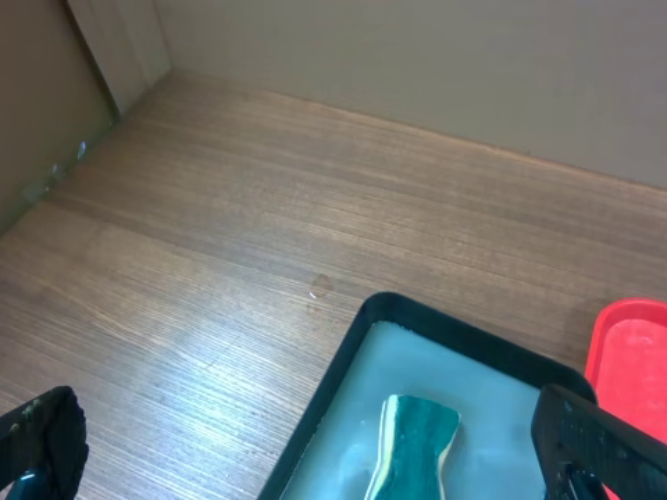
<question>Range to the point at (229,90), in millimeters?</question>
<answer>About 632 mm.</answer>
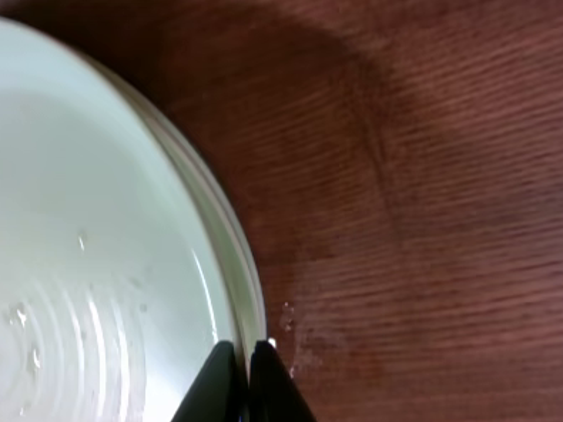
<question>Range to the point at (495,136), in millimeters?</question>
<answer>About 128 mm.</answer>
